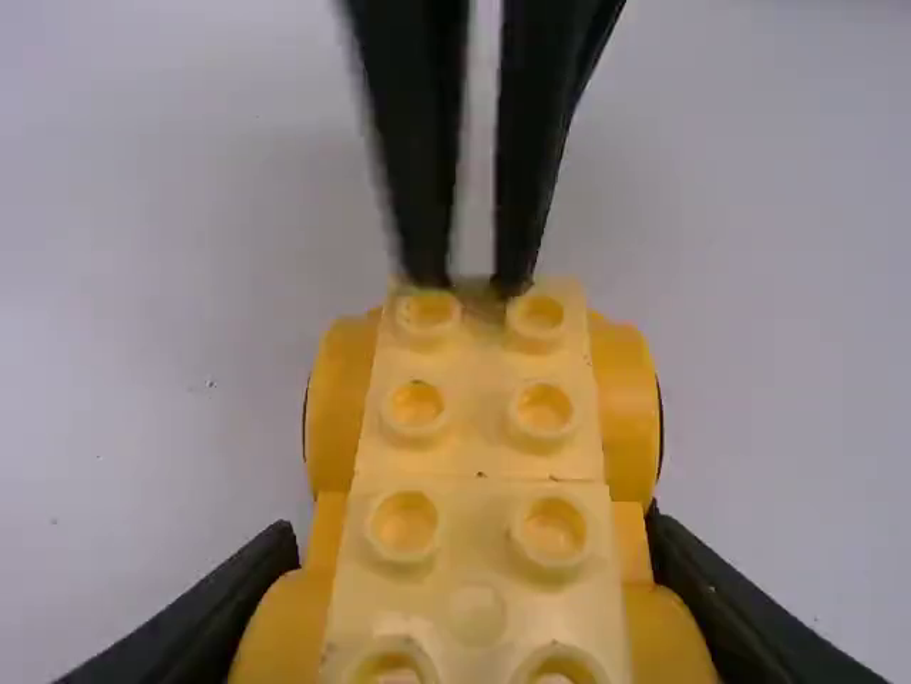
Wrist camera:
Along the gripper's own axes, the yellow chassis at (477, 492) is offset from the fingertips by 0cm right, 3cm up and 2cm back.
